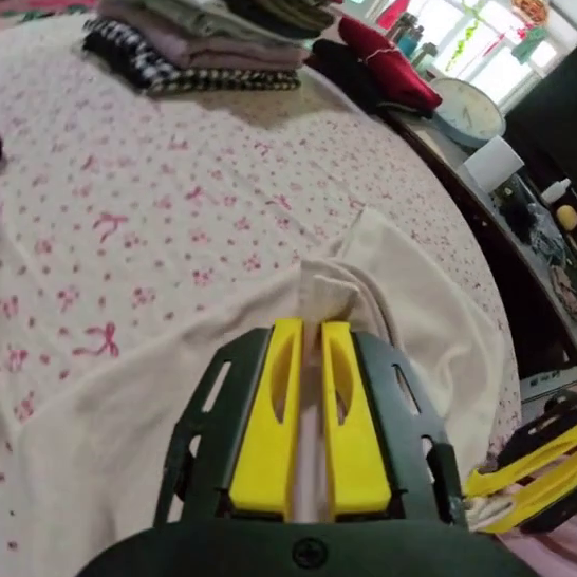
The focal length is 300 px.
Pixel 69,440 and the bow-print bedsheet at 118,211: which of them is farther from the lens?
I'd go with the bow-print bedsheet at 118,211.
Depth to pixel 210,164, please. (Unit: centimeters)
Roughly 33.3 cm from the viewpoint.
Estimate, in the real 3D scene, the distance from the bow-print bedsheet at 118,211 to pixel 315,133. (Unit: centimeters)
That's roughly 37.9 cm.
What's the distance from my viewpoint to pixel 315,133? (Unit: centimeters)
Somewhere near 49.8 cm.
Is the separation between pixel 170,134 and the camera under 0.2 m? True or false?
False.
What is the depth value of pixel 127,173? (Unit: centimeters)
That's 27.5 cm.
